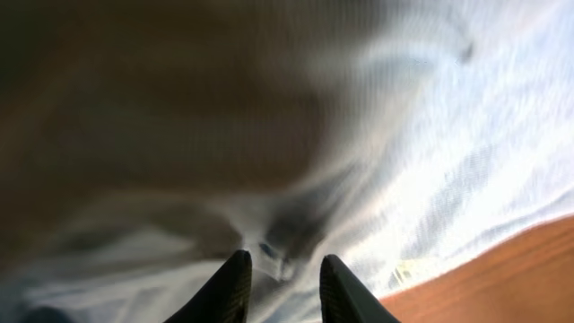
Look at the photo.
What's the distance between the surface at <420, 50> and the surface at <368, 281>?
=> Approximately 9 centimeters
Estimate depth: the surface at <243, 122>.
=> Approximately 7 centimeters
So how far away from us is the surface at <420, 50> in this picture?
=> Approximately 7 centimeters
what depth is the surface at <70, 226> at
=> Approximately 8 centimeters
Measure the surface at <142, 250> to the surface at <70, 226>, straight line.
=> Approximately 2 centimeters
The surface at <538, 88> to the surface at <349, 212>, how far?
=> Approximately 7 centimeters
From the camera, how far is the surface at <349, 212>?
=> Approximately 10 centimeters
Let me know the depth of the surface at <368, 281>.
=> Approximately 12 centimeters
